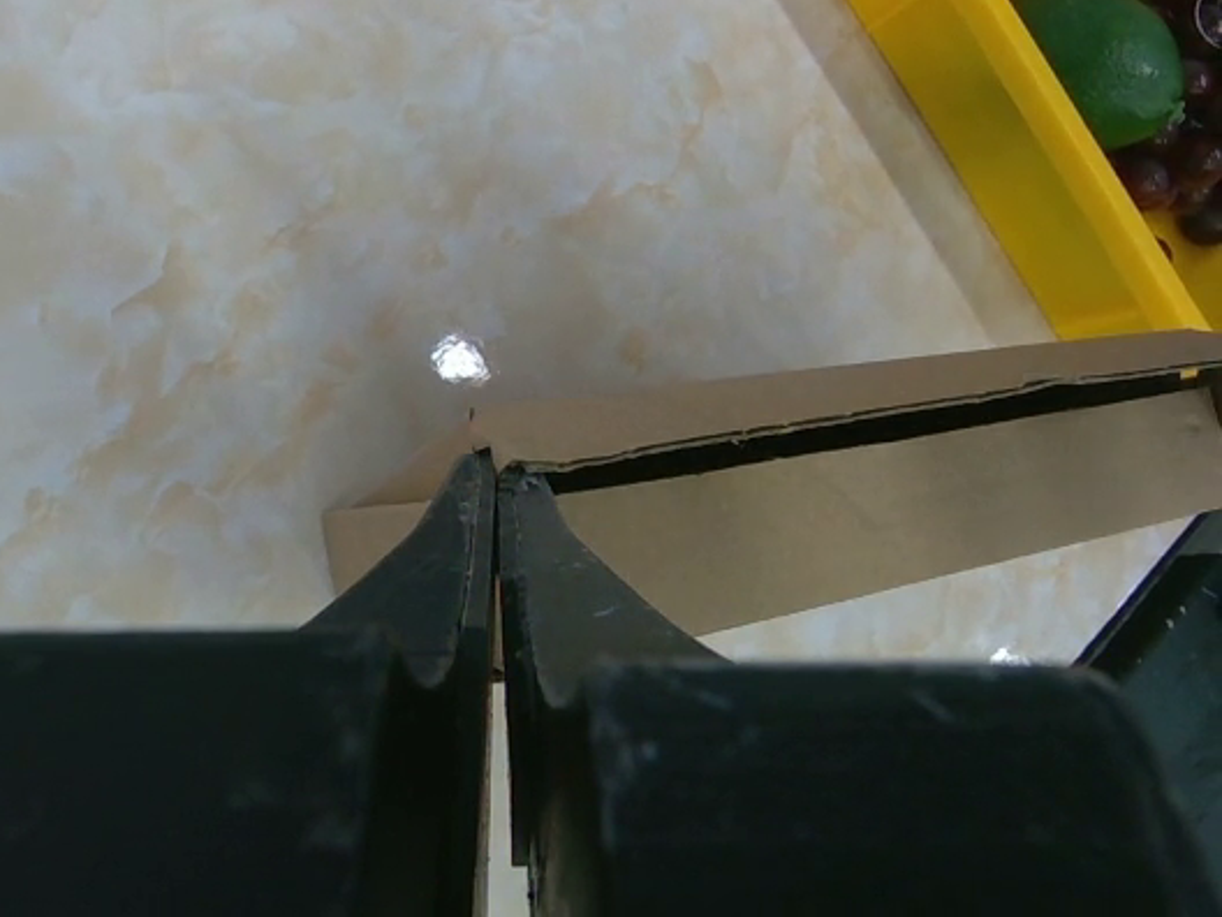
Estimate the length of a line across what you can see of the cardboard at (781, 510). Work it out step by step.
True span ≈ 4.5 cm
Edge pixels: (766, 375), (792, 610)
Span in the image = √((792 − 766)² + (610 − 375)²) = 236 px
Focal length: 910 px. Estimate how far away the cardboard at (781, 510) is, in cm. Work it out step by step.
Depth = focal length × true span ÷ span in the image = 910 × 4.5 ÷ 236 = 17.4 cm
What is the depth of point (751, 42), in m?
0.36
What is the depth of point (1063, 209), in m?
0.35
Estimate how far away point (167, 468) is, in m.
0.26
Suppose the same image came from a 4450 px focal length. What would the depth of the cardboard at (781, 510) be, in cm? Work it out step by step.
Depth = focal length × true span ÷ span in the image = 4450 × 4.5 ÷ 236 = 84.9 cm
